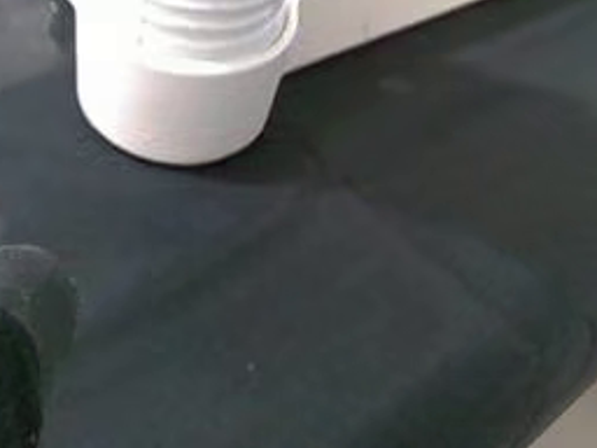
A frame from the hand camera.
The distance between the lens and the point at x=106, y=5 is 8.4in.
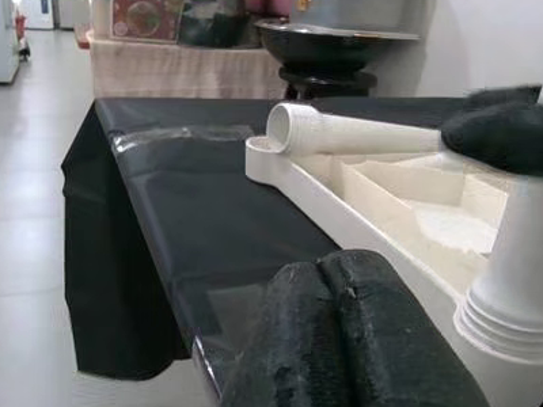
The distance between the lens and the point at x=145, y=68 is 59.0in.
